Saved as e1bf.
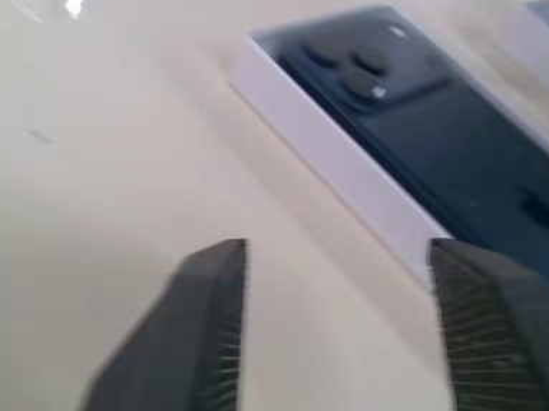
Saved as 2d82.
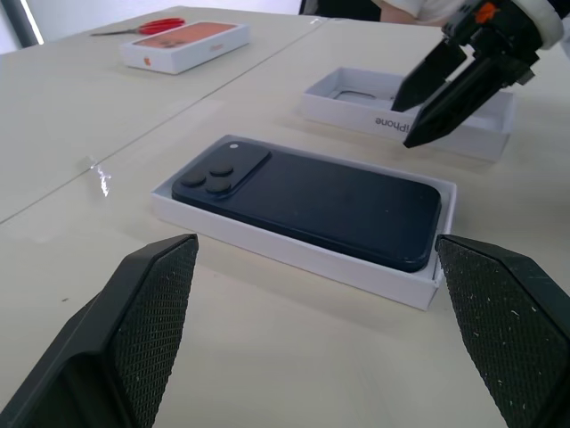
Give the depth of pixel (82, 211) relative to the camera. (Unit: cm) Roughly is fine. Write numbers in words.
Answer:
Twenty-four centimetres
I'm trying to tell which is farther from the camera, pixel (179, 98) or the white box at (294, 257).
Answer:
Pixel (179, 98)
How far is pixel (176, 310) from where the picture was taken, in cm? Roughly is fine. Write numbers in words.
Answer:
Eight centimetres
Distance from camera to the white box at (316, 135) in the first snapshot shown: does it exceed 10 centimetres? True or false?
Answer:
True
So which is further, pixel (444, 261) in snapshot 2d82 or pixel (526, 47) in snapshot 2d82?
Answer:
Pixel (526, 47) in snapshot 2d82
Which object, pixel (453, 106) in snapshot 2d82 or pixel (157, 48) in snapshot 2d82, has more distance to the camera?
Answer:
Pixel (157, 48) in snapshot 2d82
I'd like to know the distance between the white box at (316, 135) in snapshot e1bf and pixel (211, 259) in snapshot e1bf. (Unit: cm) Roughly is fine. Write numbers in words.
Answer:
Eleven centimetres
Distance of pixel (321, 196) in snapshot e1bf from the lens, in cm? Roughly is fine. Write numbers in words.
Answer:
Nineteen centimetres
